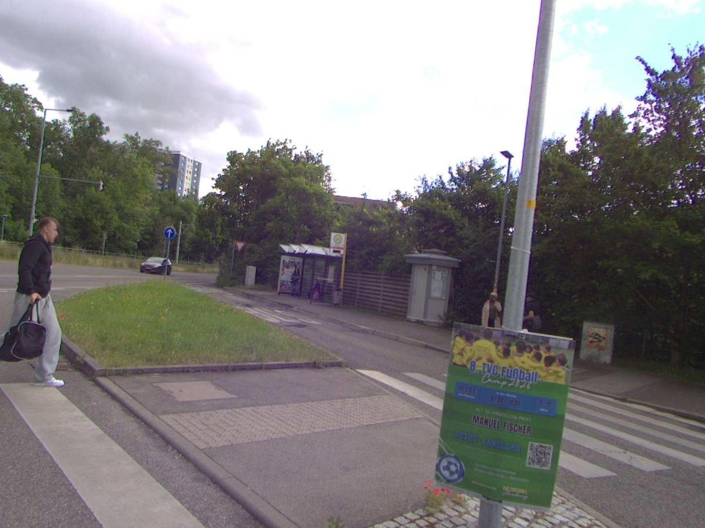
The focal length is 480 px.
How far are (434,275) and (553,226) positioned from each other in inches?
189

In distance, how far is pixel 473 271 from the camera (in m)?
18.5

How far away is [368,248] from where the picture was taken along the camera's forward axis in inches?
934

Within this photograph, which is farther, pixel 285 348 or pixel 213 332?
pixel 213 332

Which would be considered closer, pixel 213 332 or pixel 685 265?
pixel 213 332

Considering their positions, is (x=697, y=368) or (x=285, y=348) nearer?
(x=285, y=348)

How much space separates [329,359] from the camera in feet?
27.7

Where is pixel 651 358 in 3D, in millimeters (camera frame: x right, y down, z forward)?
(9573, 2923, 16077)

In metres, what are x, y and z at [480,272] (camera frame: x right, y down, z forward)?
(4.90, 0.33, 18.98)

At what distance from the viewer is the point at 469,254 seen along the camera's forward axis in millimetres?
18474

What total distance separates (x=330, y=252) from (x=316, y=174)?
1006 cm

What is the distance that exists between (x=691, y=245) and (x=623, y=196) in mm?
1945

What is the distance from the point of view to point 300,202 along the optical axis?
31.3 m

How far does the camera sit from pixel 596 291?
16580 mm

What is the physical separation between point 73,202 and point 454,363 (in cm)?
7052

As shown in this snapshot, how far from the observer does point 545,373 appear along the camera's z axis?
291cm

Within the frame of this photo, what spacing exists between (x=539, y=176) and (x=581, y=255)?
1372cm

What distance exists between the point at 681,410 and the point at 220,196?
42.2 m

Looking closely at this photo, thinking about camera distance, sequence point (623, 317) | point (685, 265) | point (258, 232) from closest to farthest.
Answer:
point (685, 265) < point (623, 317) < point (258, 232)

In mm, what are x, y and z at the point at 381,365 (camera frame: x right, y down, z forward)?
(554, 1923, 9448)

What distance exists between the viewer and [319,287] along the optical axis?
24813 mm

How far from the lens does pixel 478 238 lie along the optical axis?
62.3 feet

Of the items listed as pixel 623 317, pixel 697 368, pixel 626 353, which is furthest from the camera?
pixel 623 317
